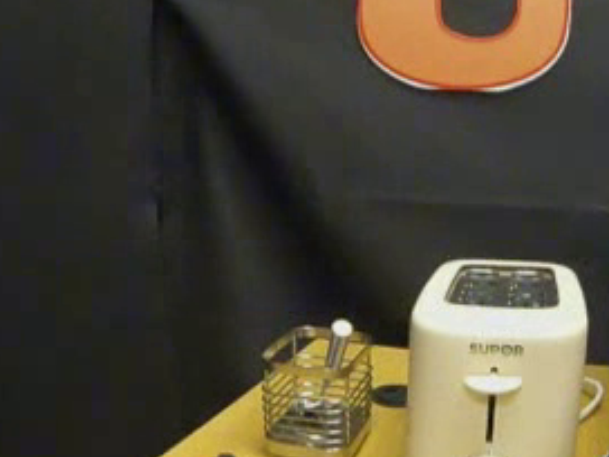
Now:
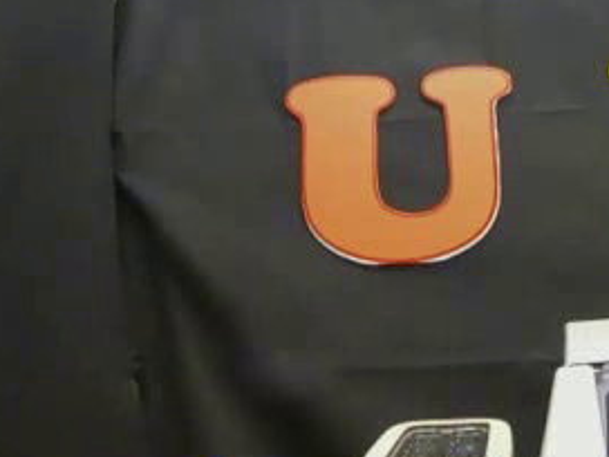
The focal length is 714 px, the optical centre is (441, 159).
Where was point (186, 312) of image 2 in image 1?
[220, 135]
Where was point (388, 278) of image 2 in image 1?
[442, 105]
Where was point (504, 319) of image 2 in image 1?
[562, 162]
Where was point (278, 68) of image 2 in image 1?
out of view
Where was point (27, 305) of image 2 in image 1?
[50, 118]
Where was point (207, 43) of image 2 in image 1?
out of view
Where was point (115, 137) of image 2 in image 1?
out of view
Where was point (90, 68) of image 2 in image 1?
out of view
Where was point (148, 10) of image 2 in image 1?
out of view
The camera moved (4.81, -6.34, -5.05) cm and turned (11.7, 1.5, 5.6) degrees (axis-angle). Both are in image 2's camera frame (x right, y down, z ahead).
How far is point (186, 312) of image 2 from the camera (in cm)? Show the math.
Match in image 1: (220, 135)
Lens distortion: too large to triangulate
Estimated depth: about 89.2 cm
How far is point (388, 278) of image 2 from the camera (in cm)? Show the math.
Match in image 1: (442, 105)
Lens distortion: too large to triangulate
Estimated depth: about 90.7 cm
